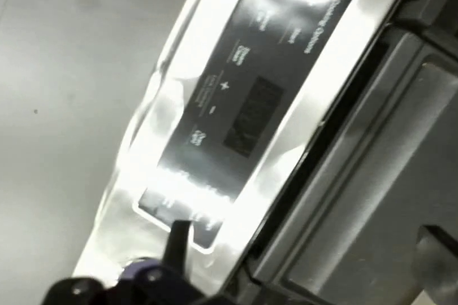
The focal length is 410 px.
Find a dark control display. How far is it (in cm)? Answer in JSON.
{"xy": [281, 25], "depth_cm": 32.2}
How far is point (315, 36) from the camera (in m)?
0.32
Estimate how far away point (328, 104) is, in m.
0.32
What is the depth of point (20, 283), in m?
0.41
